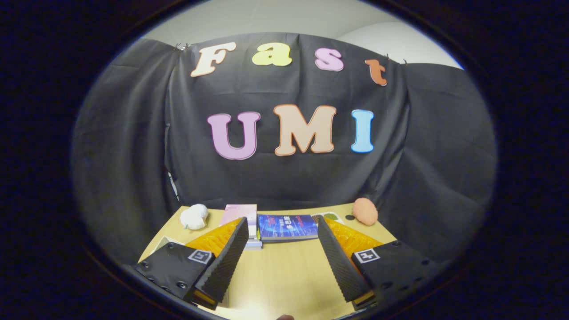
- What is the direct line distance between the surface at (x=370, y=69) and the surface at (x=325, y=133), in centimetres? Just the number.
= 68.0
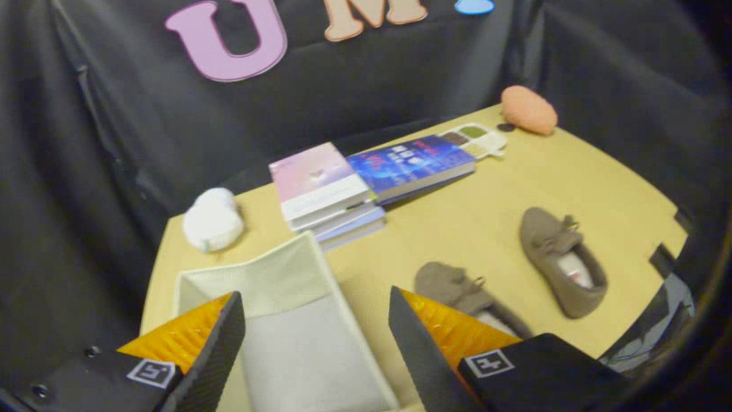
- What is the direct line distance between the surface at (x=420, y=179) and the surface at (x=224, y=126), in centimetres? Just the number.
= 59.6
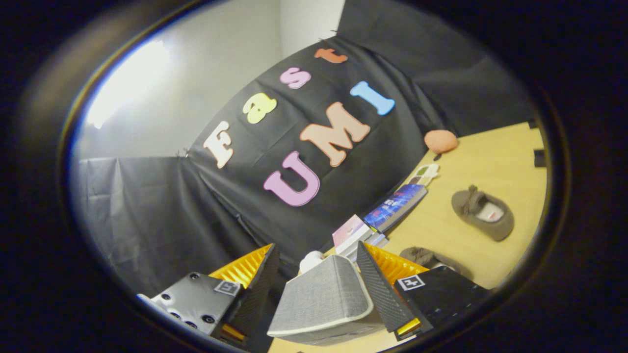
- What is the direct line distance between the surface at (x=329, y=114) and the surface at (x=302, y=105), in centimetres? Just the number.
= 19.0
